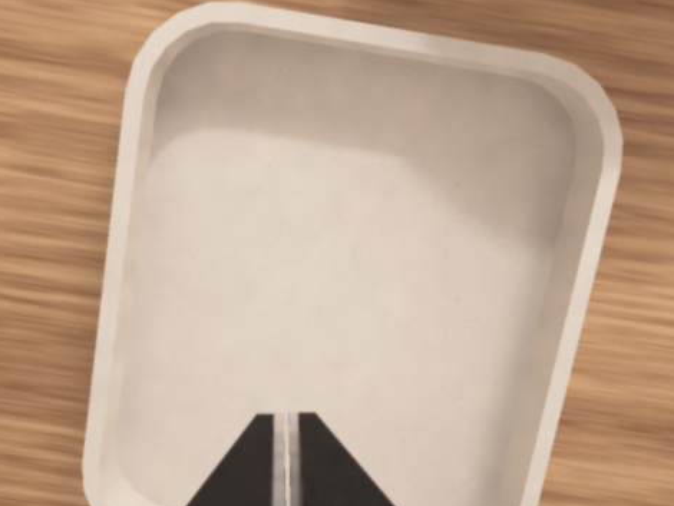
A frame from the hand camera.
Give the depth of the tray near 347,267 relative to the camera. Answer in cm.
17.7 centimetres
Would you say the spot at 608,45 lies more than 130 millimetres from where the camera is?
Yes
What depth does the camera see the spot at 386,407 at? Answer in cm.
18.5 centimetres
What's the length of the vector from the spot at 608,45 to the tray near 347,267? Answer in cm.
8.4 centimetres
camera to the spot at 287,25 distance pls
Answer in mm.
150 millimetres
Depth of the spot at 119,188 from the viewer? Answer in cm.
15.4 centimetres
